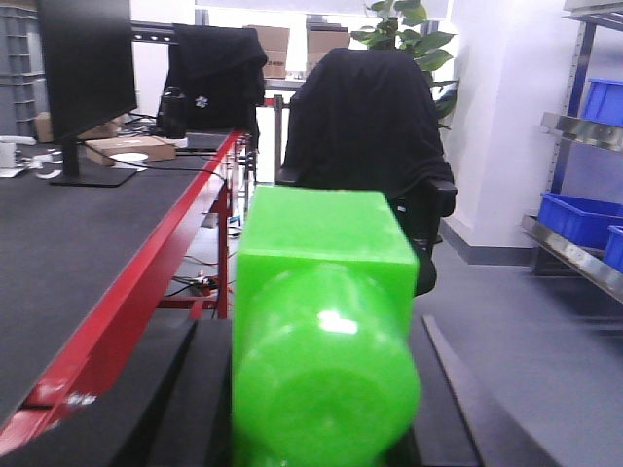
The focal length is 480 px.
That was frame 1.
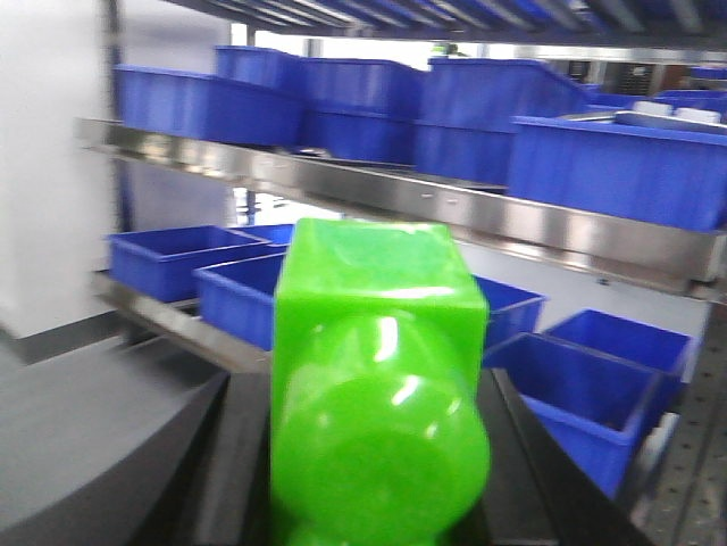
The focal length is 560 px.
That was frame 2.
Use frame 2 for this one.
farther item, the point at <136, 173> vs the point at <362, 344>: The point at <136, 173>.
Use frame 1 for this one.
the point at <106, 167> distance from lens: 1.372 metres.
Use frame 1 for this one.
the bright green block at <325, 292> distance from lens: 0.079 metres.
